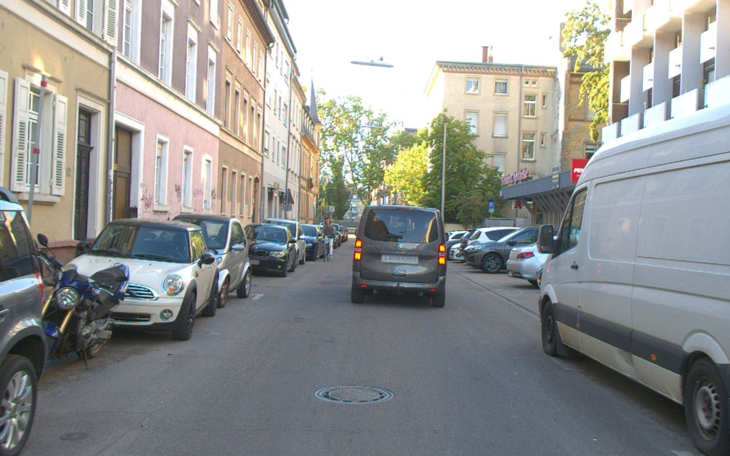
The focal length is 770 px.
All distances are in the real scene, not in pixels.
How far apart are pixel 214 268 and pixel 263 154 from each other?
30600mm

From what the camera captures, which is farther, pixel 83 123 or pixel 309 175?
pixel 309 175

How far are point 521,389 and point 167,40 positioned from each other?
18.5 meters

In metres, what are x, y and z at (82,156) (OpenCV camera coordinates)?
(-6.11, -1.48, 16.92)

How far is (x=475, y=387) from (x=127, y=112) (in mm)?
14203

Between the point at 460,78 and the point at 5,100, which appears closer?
the point at 5,100

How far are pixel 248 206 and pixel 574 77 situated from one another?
118 ft

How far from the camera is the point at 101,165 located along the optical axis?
17362 mm

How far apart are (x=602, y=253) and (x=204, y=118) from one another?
71.0ft

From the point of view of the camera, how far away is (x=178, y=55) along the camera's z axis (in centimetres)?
2362

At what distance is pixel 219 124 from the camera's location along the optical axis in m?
30.0

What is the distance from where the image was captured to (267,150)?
4516cm

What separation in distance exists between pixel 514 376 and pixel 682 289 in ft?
8.10

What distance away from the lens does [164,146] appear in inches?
902

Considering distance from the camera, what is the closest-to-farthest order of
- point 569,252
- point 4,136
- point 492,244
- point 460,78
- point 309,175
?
point 569,252, point 4,136, point 492,244, point 460,78, point 309,175

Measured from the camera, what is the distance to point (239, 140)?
34353 mm

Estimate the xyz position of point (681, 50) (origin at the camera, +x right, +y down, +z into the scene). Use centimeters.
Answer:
(1662, -887, 3983)

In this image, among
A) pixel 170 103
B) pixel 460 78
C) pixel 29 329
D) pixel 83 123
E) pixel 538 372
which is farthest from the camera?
pixel 460 78

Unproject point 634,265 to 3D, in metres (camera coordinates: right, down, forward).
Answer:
(2.48, 0.33, 7.03)

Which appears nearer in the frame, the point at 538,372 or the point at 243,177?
the point at 538,372

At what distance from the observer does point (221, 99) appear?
1201 inches

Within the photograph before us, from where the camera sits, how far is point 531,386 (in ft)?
24.6

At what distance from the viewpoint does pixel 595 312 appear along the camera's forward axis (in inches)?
319
